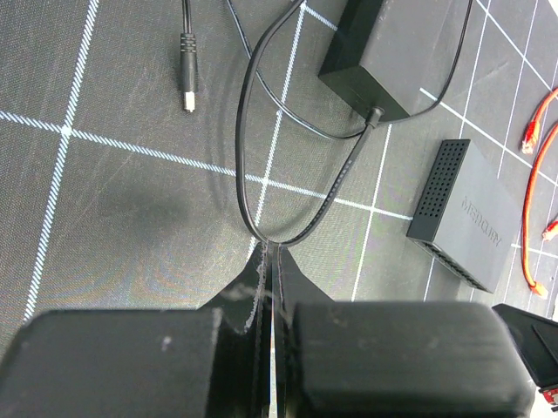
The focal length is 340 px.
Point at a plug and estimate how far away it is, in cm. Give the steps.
Pixel: (188, 50)
Edges: (189, 33), (189, 111)
Span in pixels = 111 - 33 = 78 px
True span ~ 3.5 cm
Distance = focal length * true span / span in pixels = 340 * 3.5 / 78 = 15.3 cm
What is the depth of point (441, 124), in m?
0.312
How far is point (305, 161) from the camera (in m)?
0.223
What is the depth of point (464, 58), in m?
0.319
